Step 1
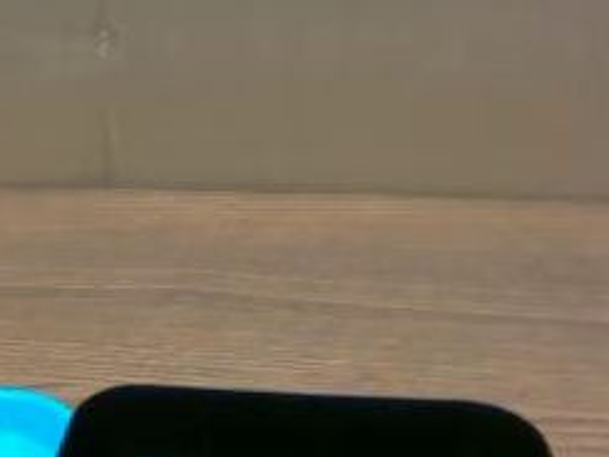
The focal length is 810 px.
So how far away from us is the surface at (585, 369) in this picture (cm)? 45.0
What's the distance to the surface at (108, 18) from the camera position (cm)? 58.7
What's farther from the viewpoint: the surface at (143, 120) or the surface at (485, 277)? surface at (143, 120)
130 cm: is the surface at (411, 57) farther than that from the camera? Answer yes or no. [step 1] no
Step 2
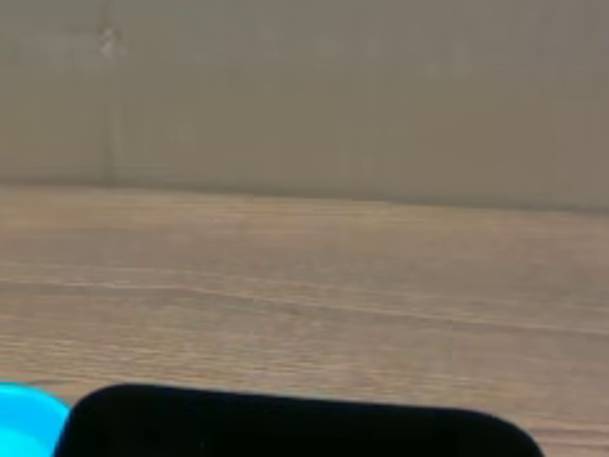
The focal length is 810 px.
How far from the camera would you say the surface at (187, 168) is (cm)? 64.5
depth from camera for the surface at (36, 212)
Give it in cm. 59.9
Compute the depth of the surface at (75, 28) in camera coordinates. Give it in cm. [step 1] 59.0
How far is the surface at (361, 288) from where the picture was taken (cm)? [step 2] 52.2
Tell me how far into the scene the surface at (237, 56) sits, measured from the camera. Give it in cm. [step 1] 60.1
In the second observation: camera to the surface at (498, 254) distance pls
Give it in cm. 57.7
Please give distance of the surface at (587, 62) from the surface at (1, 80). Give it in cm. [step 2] 43.4
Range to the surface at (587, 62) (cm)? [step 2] 60.1
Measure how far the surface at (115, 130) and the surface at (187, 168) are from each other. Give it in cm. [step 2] 6.5
